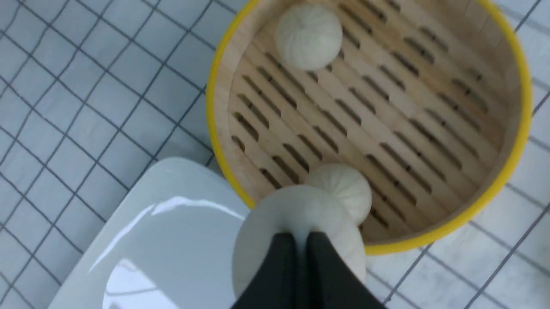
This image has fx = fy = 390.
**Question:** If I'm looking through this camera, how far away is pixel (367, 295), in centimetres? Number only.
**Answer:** 8.0

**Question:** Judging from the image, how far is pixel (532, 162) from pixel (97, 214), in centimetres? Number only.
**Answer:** 38.6

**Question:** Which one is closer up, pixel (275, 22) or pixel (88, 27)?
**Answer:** pixel (275, 22)

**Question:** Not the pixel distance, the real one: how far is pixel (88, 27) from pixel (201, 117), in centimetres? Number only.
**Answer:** 16.9

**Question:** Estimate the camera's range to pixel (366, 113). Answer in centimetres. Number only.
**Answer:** 30.3

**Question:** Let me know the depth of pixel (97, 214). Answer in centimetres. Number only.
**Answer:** 38.8

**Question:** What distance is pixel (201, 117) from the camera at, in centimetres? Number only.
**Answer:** 36.8

